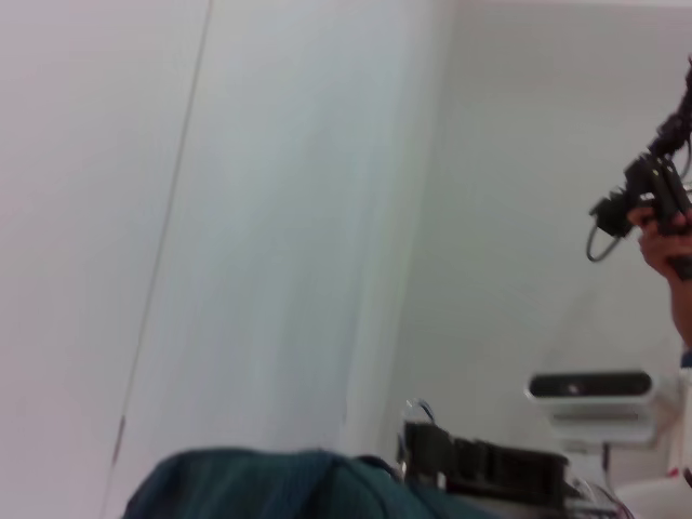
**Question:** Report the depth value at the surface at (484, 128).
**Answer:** 160 centimetres

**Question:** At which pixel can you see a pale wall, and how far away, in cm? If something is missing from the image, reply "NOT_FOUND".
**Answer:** (304, 216), 95 centimetres

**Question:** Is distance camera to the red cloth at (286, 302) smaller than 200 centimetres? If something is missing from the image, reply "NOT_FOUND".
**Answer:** NOT_FOUND

